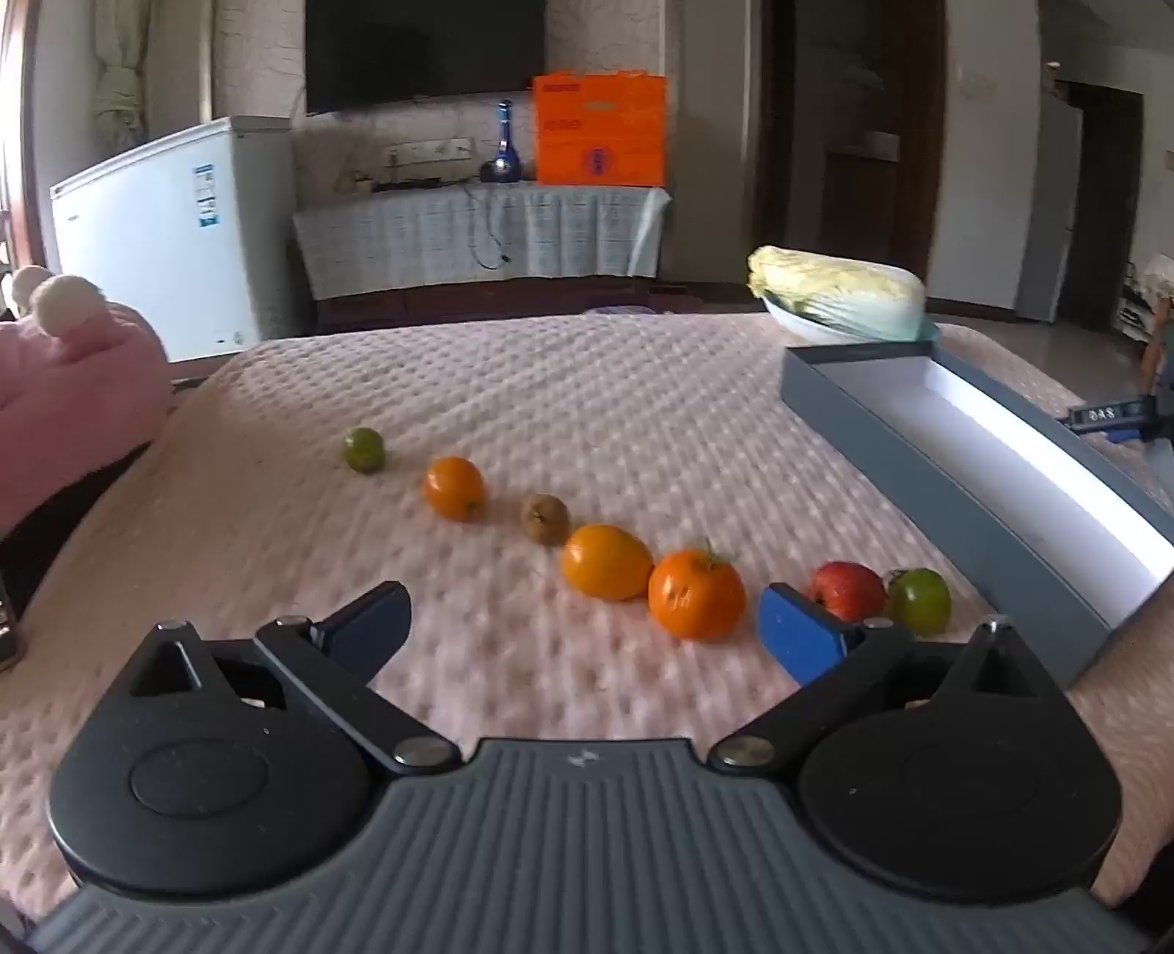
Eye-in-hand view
[request] The brown kiwi seen at (544, 514): which way does the green fruit seen at (365, 455) have to move to get there, right or left?
[reply] right
[request] Is the brown kiwi seen at (544, 514) too wide to fit between the fingers when they open to 1.1 cm?
[reply] yes
[request] Look at the red apple seen at (850, 591). Is the grey box seen at (890, 398) farther from the camera than that, or closer?
[reply] farther
[request] Looking at the red apple seen at (850, 591), would the green fruit seen at (365, 455) have to come closer to the camera or go farther from it to end up there?
[reply] closer
[request] Which direction on screen, down or up, brings the red apple seen at (850, 591) to the grey box seen at (890, 398)?
[reply] up
[request] To place the red apple seen at (850, 591) at the green fruit seen at (365, 455), which direction across the image would it travel, left or right?
[reply] left
[request] Consider the green fruit seen at (365, 455). Is the grey box seen at (890, 398) to its right or its left in the image?
[reply] right
